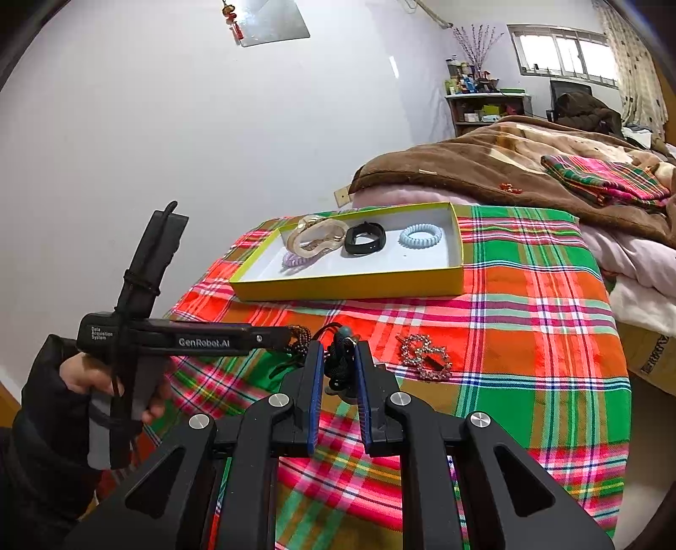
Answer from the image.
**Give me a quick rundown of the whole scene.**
A bedroom with a table covered in a bright plaid cloth, holding a shallow open box and some small accessories. A hand on the left holds a dark gripper device, and another gripper's jaws come in from the bottom edge. Behind the table are a bed with a brown blanket, a shelf unit and a window.

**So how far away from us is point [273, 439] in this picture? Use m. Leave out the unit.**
0.063

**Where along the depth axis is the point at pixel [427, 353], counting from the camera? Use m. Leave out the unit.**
0.189

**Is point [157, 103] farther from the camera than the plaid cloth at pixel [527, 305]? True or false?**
True

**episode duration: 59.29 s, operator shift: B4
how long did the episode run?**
The episode ran for 59.29 s.

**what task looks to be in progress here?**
Sorting hair ties into a box

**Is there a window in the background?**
Yes, at the upper right.

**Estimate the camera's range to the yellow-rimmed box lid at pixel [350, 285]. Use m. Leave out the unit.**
0.260

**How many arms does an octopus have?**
An octopus has eight arms.

